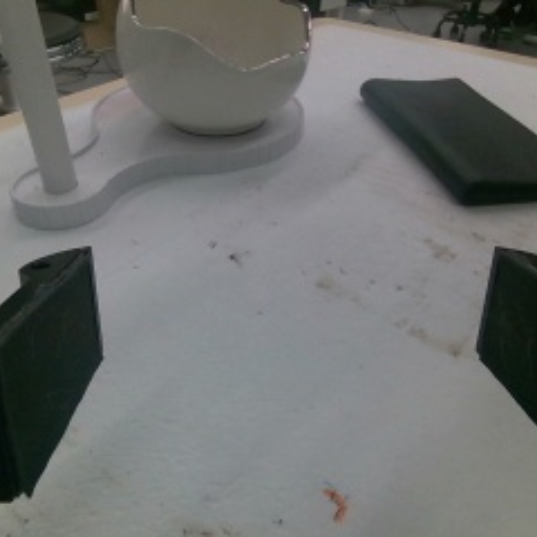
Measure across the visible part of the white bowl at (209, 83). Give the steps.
Physical span ≈ 12.2 cm
Opposite edges: (121, 67), (305, 67)
Span in pixels = 305 − 121 = 184 px
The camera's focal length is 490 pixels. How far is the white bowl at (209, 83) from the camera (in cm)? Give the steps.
Depth = focal length × physical span ÷ span in pixels = 490 × 12.2 ÷ 184 = 32.5 cm
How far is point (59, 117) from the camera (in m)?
0.27
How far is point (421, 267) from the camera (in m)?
0.26
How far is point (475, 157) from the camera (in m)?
0.32
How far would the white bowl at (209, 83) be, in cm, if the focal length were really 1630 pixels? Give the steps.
Depth = focal length × physical span ÷ span in pixels = 1630 × 12.2 ÷ 184 = 108.1 cm
